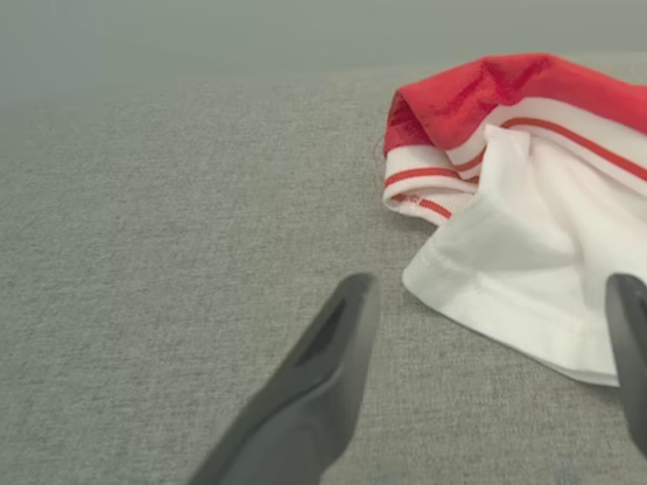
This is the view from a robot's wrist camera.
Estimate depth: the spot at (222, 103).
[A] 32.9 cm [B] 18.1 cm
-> A
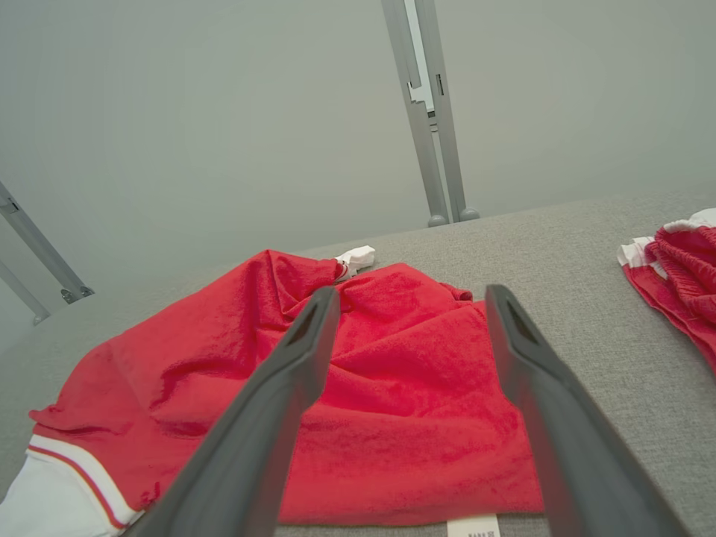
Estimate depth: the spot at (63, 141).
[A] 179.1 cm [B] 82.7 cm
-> B
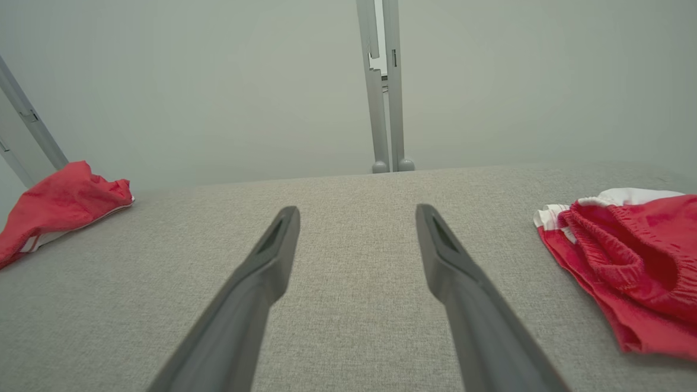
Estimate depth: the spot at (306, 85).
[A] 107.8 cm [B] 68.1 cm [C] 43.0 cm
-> B
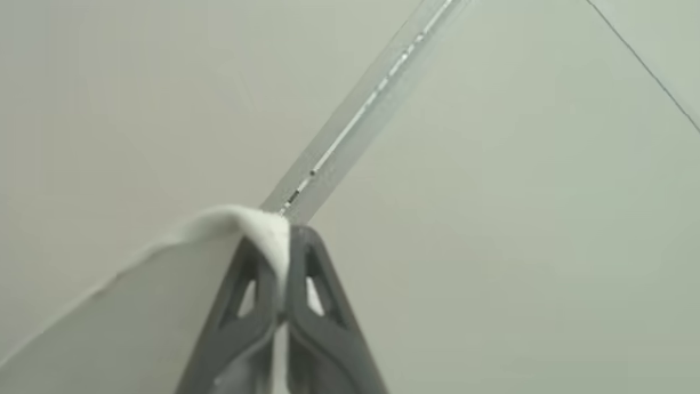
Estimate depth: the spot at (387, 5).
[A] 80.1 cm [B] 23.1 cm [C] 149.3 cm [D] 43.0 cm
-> A
